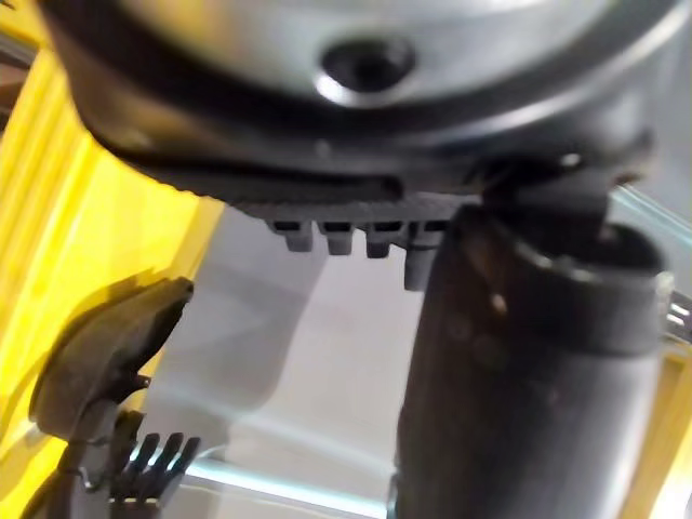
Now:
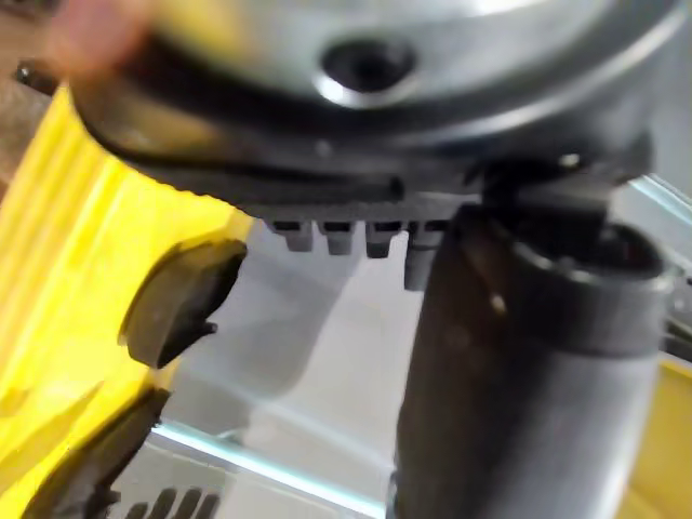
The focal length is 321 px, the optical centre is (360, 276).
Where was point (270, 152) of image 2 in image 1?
on the gripper
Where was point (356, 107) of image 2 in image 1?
moved
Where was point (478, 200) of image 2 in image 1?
on the gripper
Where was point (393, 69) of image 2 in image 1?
on the gripper
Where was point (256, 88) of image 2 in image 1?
on the gripper
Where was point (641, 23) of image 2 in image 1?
on the gripper
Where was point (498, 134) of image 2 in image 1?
on the gripper
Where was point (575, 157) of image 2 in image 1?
on the gripper
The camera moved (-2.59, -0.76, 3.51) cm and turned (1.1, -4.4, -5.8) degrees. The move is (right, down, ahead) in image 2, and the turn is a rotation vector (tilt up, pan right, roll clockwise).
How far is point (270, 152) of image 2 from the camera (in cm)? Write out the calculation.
Match in image 1: it moves with the camera, so can't triangulate
Depth by eye ≈ 5.3 cm
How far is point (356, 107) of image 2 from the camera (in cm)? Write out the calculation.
Match in image 1: it moved, so can't triangulate
Depth by eye ≈ 4.8 cm
